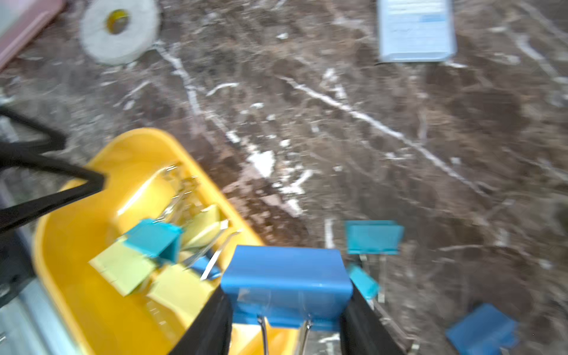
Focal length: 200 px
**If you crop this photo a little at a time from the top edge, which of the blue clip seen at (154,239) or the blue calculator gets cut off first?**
The blue calculator

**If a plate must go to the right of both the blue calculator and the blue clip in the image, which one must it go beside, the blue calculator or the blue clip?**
The blue calculator

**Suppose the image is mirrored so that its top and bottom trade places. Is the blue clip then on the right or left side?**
Left

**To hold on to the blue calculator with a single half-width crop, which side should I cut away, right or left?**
Left

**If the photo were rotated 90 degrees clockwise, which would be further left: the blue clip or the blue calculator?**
The blue clip

